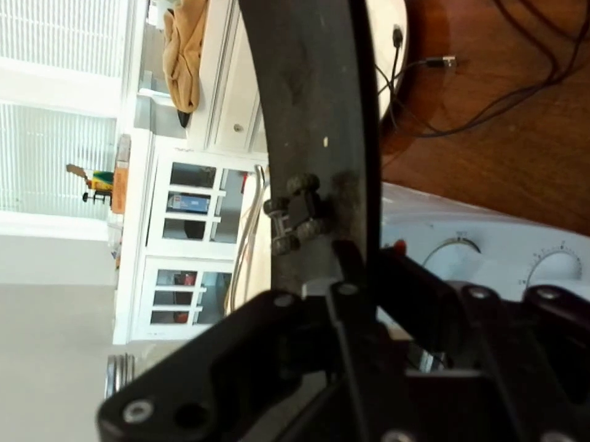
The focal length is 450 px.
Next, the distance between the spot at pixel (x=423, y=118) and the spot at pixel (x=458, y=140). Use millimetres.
71mm
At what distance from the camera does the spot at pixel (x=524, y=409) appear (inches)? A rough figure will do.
3in
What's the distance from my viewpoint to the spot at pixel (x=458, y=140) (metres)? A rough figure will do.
0.46m
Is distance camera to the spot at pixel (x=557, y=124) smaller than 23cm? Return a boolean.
false
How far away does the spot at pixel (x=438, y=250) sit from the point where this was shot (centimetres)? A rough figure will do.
24cm
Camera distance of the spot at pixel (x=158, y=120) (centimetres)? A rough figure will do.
178cm
